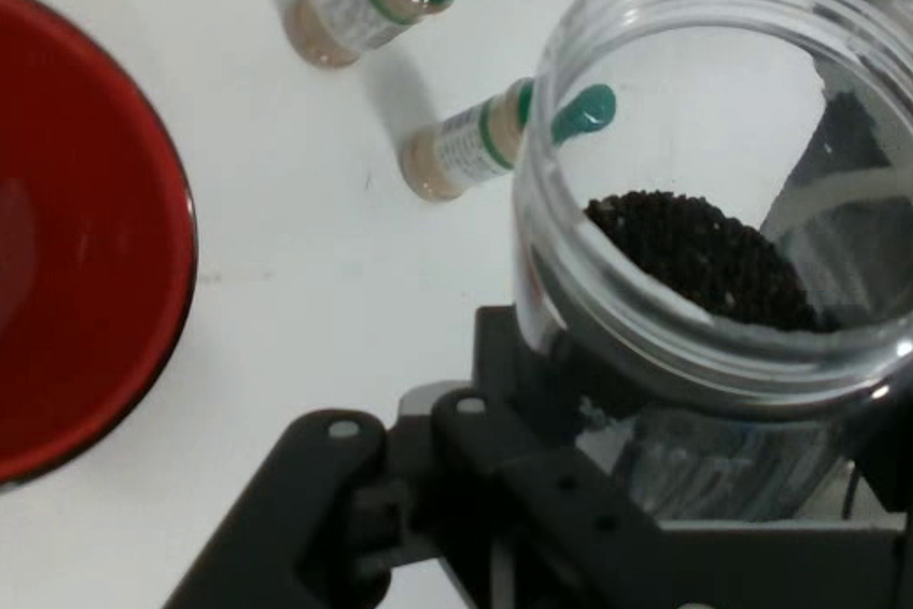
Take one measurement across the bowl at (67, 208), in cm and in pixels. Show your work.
True size ≈ 13.3 cm
Edge pixels: (68, 23), (68, 460)
Size in pixels = 460 − 23 = 437 px
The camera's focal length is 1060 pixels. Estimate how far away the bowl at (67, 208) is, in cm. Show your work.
Depth = focal length × true size / size in pixels = 1060 × 13.3 / 437 = 32.3 cm
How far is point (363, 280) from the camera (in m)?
0.46
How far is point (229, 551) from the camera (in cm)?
11.2
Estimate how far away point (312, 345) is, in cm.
43.8
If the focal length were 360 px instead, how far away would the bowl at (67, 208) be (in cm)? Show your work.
Depth = focal length × true size / size in pixels = 360 × 13.3 / 437 = 11.0 cm
